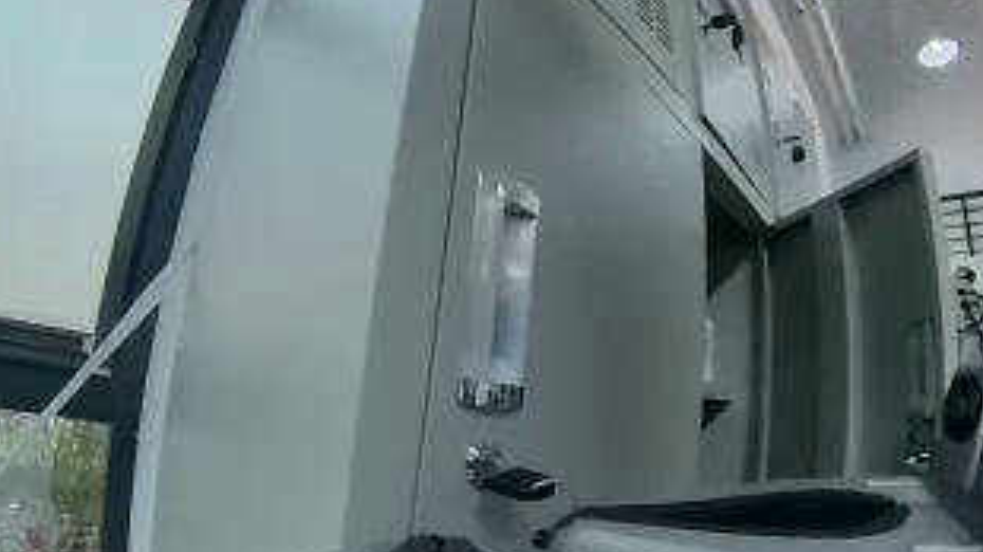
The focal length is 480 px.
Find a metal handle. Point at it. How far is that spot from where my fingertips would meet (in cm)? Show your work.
Where the fingertips would meet: at (472, 529), depth ≈ 11.0 cm
Metal handle: at (508, 214), depth ≈ 22.2 cm
Forward = object depth − fingertip depth = 22.2 − 11.0 = 11.2 cm
Right of the fingertips ≈ 2.4 cm
Down from the fingertips ≈ -9.9 cm
Distance = √(forward² + right² + down²) = √(11.2² + 2.4² + (-9.9)²) = 15.1 cm
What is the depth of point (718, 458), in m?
0.58
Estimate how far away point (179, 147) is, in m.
0.74
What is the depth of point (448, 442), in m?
0.19
